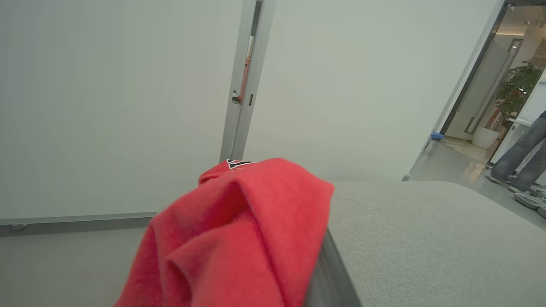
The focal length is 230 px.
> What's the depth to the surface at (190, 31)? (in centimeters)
~55.7 centimeters
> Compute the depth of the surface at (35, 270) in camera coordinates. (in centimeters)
~54.0 centimeters
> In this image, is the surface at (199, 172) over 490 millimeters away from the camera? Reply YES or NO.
YES
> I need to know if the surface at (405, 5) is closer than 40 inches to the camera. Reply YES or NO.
YES
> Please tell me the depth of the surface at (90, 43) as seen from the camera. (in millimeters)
~494 millimeters
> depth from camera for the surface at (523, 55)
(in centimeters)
~329.4 centimeters
